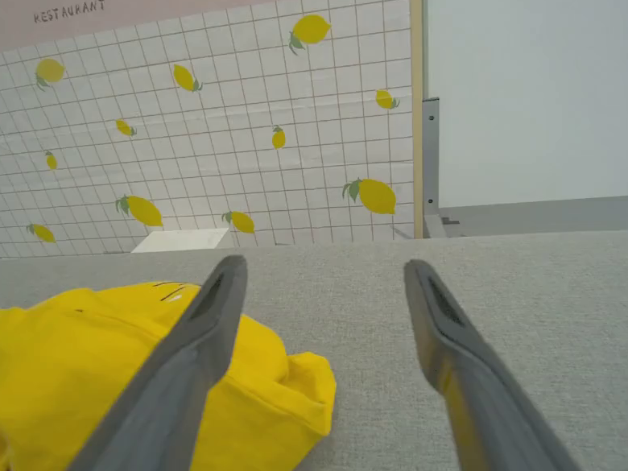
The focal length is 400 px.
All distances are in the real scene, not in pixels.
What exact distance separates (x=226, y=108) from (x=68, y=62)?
0.359m

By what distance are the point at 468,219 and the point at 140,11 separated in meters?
0.909

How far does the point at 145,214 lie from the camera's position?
1002 millimetres

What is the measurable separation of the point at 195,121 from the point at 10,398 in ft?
2.609

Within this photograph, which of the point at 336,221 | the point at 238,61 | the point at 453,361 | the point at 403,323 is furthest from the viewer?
the point at 336,221

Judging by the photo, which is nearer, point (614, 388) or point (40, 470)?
point (40, 470)

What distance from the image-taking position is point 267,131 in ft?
2.776

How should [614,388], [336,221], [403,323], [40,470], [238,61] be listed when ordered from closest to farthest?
1. [40,470]
2. [614,388]
3. [403,323]
4. [238,61]
5. [336,221]

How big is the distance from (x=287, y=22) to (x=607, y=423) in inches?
30.04

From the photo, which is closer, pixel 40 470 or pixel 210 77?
pixel 40 470

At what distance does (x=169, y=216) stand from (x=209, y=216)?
10.9cm

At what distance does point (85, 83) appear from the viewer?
0.847 metres

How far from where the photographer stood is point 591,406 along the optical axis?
0.204 metres

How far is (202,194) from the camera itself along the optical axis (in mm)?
948

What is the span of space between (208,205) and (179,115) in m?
0.219

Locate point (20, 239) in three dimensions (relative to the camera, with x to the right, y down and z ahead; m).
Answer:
(-0.841, 0.012, 1.110)

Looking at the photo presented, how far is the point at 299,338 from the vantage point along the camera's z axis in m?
0.276

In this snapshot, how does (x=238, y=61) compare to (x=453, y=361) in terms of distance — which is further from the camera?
(x=238, y=61)

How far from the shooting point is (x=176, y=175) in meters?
0.933

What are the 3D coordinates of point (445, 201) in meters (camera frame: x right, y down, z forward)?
(0.350, -0.090, 1.052)

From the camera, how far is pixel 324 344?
0.876 ft

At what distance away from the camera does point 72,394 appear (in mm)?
146

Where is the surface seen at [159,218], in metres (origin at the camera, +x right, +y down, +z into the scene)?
(-0.391, -0.043, 1.000)
